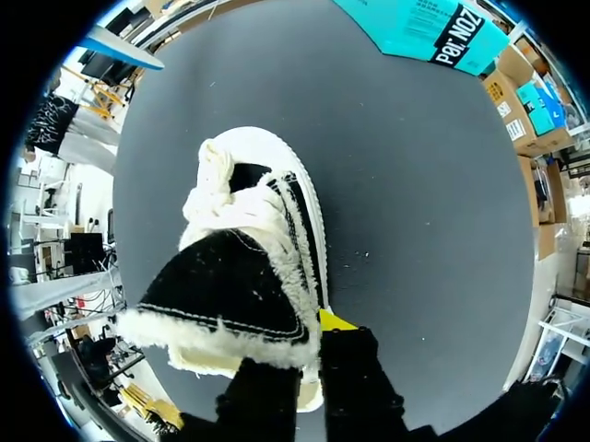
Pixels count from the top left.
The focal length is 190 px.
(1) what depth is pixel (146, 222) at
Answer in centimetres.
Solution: roughly 18.6 cm
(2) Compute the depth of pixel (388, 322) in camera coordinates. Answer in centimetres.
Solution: roughly 16.8 cm
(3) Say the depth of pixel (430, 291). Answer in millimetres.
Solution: roughly 166 mm
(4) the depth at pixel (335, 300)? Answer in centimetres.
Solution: roughly 17.1 cm
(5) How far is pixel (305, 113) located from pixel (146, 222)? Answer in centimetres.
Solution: roughly 23.5 cm
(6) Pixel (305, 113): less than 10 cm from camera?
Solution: nope
